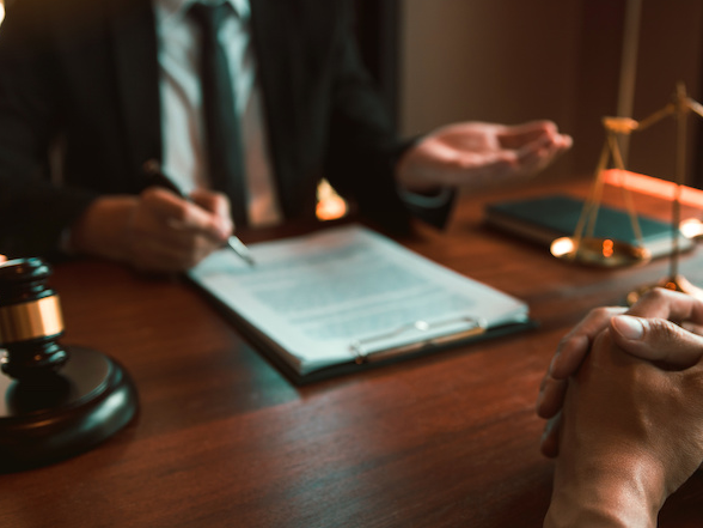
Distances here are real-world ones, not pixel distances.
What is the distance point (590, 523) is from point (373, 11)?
299cm

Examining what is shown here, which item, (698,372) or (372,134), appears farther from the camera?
(372,134)

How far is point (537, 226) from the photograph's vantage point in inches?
48.4

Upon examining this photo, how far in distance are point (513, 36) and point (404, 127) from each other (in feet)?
2.75

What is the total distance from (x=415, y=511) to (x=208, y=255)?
26.3 inches

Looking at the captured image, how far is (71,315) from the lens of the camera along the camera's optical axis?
3.15 ft

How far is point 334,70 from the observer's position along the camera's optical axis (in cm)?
182

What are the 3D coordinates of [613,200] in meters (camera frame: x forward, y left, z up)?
(1.53, -0.60, 0.15)

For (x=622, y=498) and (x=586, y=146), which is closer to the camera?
(x=622, y=498)

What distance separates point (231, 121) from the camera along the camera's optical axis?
1619 millimetres

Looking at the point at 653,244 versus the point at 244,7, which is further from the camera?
the point at 244,7

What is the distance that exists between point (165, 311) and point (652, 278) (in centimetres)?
75

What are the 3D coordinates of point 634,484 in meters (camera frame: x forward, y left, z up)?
(0.47, -0.20, -0.15)

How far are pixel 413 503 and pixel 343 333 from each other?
315mm

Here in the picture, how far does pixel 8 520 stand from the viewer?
1.81 ft

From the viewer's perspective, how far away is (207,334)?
2.92ft

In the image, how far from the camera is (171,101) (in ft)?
5.40

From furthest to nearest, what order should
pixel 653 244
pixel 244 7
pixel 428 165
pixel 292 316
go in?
pixel 244 7
pixel 428 165
pixel 653 244
pixel 292 316

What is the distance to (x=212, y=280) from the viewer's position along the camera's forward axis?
1.04 m

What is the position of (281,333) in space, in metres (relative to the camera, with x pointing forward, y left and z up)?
(0.84, 0.09, -0.09)

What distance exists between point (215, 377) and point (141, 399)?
0.08m

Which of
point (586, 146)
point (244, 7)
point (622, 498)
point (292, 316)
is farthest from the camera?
point (586, 146)

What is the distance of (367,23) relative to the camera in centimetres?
316
